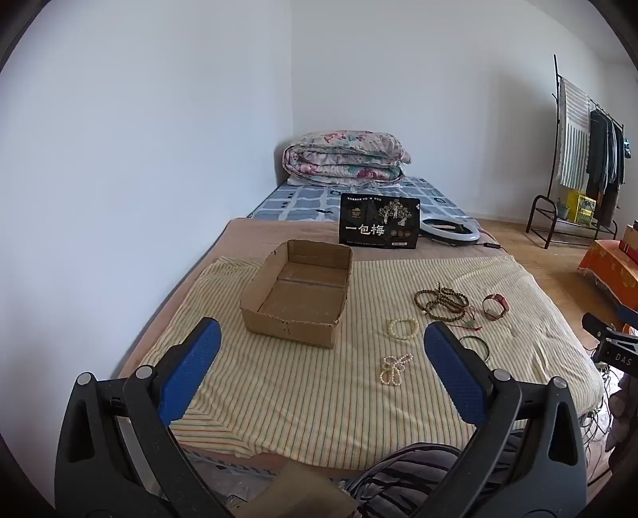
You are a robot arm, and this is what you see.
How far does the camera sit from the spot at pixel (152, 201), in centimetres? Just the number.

43.5

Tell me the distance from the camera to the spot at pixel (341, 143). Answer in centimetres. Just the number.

127.6

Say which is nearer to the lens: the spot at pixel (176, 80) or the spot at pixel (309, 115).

spot at pixel (176, 80)

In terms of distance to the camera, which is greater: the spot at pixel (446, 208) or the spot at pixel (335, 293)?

spot at pixel (446, 208)

